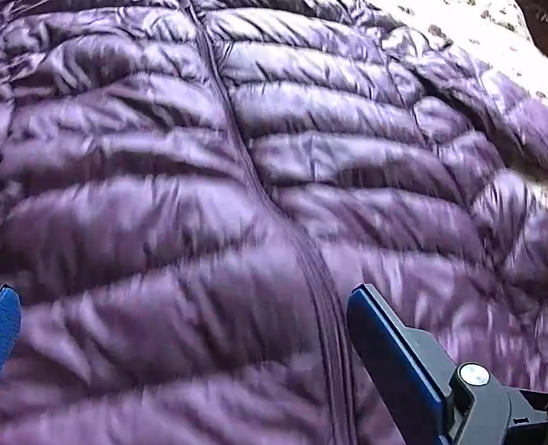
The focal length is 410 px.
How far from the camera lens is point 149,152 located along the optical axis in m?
0.193

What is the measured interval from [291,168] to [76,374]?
0.158 meters

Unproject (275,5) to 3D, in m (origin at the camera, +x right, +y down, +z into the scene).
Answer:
(0.008, -0.204, 0.355)

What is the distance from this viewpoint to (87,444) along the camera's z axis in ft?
0.381

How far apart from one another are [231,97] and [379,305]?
208 mm

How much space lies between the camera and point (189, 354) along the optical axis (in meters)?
0.147

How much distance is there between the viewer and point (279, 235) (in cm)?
18.6

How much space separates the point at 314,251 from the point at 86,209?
0.330ft

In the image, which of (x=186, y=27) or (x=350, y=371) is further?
(x=186, y=27)

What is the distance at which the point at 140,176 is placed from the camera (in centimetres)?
18.6

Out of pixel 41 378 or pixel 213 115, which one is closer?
pixel 41 378

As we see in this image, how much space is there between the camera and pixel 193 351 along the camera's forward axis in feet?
0.484

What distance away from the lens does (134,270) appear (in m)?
0.159

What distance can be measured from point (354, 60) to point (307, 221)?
0.199m

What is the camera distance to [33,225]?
5.95 inches

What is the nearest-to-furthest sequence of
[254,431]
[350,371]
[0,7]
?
[254,431]
[350,371]
[0,7]

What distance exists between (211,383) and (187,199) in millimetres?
83

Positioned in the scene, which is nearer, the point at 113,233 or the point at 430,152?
the point at 113,233

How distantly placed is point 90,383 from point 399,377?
0.105 meters

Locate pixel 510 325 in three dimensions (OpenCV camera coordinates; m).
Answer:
(0.144, 0.064, 0.214)

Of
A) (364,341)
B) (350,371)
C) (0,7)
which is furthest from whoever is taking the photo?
(0,7)

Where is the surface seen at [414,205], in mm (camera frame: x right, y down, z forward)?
(85, -9, 239)

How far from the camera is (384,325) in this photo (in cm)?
10.0
